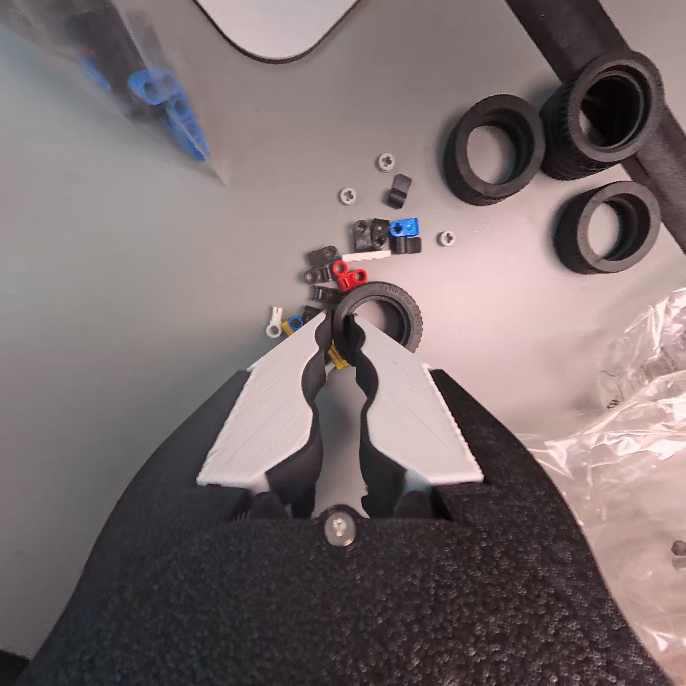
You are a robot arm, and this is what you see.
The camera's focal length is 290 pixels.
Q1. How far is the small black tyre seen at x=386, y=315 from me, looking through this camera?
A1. 14.9 centimetres

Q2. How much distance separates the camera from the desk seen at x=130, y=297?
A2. 14.8 centimetres

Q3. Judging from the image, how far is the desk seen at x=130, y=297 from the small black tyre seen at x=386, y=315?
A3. 13.2 centimetres

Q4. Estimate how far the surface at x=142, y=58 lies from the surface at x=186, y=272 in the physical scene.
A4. 7.9 centimetres

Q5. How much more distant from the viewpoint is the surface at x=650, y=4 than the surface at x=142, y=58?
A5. 3.6 centimetres

